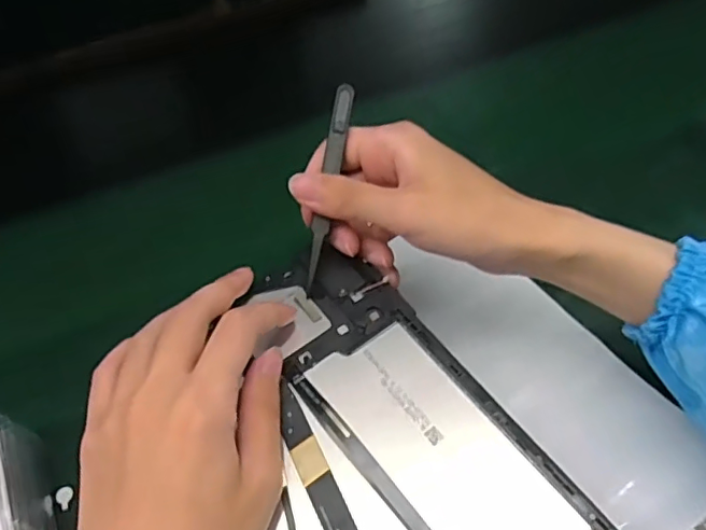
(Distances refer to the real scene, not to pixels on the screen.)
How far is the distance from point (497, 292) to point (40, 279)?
421mm

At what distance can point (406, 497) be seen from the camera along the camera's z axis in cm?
26.0

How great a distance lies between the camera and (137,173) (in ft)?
2.23

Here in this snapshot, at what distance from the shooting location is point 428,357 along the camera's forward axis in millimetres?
303

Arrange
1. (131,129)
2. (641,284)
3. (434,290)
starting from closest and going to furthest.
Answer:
(641,284) → (434,290) → (131,129)

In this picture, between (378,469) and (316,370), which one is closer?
(378,469)

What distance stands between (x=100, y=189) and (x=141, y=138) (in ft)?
0.24

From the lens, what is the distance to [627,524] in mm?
308

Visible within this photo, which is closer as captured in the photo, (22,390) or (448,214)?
(448,214)

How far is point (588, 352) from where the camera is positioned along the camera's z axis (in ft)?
1.22

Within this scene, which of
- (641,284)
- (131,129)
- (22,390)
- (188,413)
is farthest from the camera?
(131,129)

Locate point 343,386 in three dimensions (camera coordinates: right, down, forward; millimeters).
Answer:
(-5, 59, 293)

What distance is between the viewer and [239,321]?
0.27 m

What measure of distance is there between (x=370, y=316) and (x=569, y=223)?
109mm

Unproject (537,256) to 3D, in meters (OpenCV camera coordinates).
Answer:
(0.092, -0.004, 0.305)

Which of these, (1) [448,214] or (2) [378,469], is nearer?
(2) [378,469]

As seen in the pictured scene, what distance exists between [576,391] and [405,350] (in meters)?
0.12

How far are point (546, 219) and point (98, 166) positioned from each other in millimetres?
505

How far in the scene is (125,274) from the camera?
63.8 centimetres

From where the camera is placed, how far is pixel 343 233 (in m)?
0.32

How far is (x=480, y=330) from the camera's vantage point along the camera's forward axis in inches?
14.58

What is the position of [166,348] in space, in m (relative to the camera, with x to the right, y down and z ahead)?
(-0.081, 0.036, 0.261)

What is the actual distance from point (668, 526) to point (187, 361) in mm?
259
